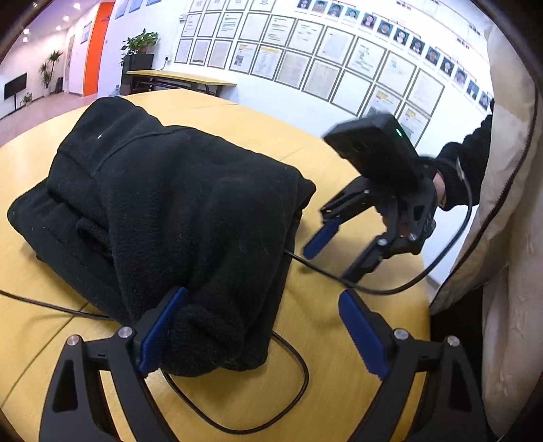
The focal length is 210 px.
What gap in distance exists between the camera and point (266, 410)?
4.38 inches

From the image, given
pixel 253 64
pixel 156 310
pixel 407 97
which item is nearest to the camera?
pixel 156 310

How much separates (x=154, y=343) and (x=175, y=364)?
2.4 centimetres

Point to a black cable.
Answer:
(307,374)

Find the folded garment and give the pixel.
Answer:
(163, 203)

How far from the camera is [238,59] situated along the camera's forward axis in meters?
1.403

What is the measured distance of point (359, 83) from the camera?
1.133m

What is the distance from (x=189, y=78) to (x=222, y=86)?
0.377 m

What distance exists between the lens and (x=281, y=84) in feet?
4.595

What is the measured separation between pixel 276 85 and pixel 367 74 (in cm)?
75.2

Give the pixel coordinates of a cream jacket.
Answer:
[509, 203]

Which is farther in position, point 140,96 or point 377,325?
point 140,96

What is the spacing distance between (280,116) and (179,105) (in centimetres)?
120.9

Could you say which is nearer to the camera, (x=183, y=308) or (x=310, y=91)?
(x=183, y=308)

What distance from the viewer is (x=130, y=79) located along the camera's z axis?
5.240ft

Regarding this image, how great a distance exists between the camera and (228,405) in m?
0.109

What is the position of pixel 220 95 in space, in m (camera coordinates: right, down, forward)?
(-0.422, -1.328, 1.674)

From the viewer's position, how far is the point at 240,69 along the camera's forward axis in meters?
1.453

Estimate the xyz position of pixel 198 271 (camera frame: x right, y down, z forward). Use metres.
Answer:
(-0.036, 0.021, 0.108)

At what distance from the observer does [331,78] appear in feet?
3.968
